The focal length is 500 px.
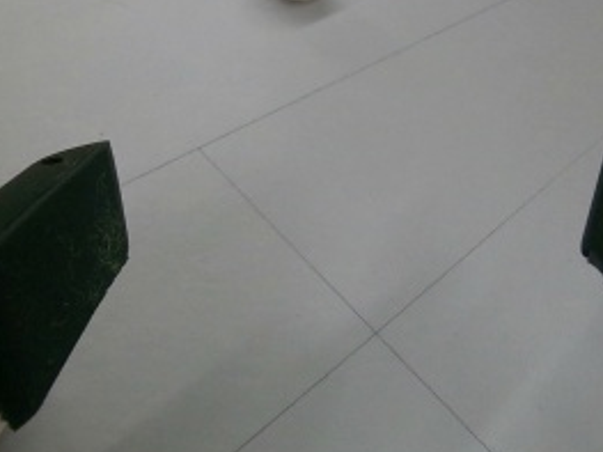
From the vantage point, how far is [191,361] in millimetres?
133

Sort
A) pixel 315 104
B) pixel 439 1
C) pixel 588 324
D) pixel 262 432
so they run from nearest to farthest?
pixel 262 432 < pixel 588 324 < pixel 315 104 < pixel 439 1

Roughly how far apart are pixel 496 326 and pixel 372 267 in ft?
0.132

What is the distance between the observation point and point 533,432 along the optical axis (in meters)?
0.127

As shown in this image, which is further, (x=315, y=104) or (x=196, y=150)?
(x=315, y=104)

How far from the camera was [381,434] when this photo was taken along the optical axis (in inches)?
4.91

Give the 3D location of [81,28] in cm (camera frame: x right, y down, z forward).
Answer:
(-9.6, -8.7, 21.8)

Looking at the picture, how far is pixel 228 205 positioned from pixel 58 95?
0.280 ft

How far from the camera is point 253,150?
0.594 feet

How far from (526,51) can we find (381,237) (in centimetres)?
14.4

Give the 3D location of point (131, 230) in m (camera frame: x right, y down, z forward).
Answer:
(-0.052, 0.001, 0.156)

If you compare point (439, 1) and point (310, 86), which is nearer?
point (310, 86)

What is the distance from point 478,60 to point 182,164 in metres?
0.146

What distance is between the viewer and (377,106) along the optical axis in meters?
0.202

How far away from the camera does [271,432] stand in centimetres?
12.4

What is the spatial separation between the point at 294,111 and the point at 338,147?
2.5 cm

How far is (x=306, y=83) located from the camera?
0.679ft

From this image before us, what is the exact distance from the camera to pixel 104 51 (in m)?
0.210

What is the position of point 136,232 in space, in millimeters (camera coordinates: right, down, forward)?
(-51, 2, 156)

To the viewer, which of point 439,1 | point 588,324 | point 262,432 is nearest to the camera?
point 262,432

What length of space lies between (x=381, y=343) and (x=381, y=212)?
0.047 meters

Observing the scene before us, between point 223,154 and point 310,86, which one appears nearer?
point 223,154

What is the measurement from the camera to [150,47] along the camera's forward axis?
214 millimetres
